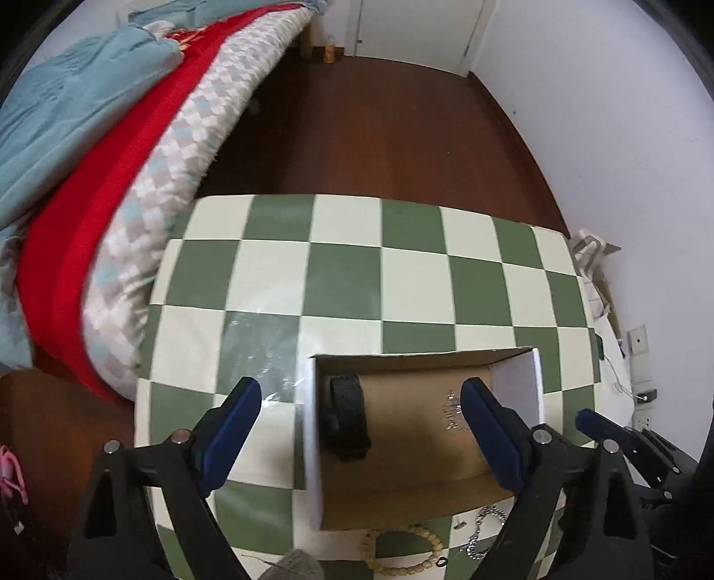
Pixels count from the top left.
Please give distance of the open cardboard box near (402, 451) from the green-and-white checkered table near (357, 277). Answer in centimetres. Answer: around 16.8 centimetres
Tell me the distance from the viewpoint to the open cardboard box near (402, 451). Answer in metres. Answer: around 0.213 metres
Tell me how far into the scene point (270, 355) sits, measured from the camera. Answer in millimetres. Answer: around 230 millimetres
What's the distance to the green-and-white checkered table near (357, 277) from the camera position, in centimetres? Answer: around 26.6 centimetres
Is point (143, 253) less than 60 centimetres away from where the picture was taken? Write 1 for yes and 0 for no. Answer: 1
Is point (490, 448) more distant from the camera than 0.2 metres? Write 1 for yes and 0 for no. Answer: 0
